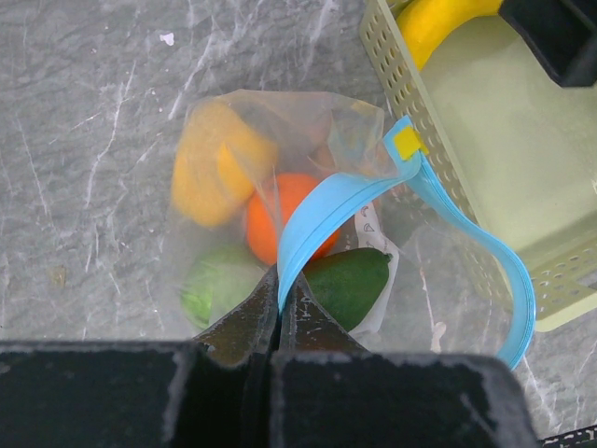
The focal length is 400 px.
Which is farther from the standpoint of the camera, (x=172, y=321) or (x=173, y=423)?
(x=172, y=321)

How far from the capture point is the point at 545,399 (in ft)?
1.245

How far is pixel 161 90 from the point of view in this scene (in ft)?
1.149

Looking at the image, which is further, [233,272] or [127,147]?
[127,147]

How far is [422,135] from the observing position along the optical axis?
1.043 ft

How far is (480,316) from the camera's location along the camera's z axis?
1.226ft

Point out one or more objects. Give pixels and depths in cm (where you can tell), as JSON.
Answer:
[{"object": "yellow-orange pepper", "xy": [207, 173], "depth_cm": 29.1}, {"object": "green ball", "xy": [213, 290], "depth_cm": 29.2}, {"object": "orange-red round fruit", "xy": [278, 220]}]

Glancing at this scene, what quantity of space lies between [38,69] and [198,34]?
0.138 metres

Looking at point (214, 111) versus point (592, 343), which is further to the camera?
point (592, 343)

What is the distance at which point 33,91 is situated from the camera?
1.124 feet

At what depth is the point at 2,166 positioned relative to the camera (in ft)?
1.121

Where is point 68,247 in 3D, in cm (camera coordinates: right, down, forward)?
(-19.8, 2.0, 34.6)

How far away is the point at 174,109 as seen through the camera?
351 millimetres

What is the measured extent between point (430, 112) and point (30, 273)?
1.149 feet

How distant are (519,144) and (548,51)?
7.93 inches

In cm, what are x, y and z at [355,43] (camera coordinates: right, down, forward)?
(5.2, -16.3, 36.2)

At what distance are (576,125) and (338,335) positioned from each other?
406 mm

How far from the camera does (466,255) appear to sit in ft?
1.178
